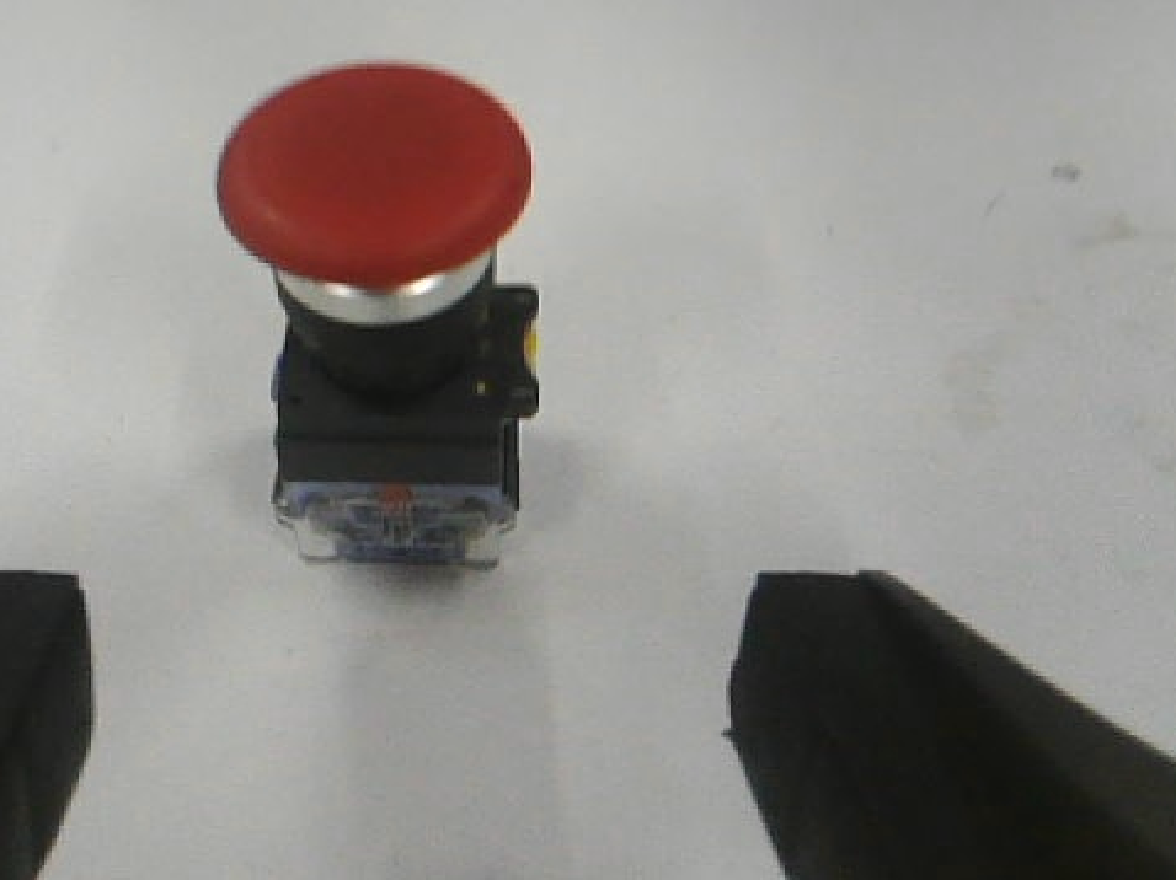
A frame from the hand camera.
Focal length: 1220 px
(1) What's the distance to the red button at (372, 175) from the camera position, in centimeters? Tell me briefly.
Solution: Along the camera's viewing axis, the red button at (372, 175) is 14.0 centimeters out.
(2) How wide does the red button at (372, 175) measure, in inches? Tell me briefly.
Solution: The real width of the red button at (372, 175) is roughly 1.4 inches.
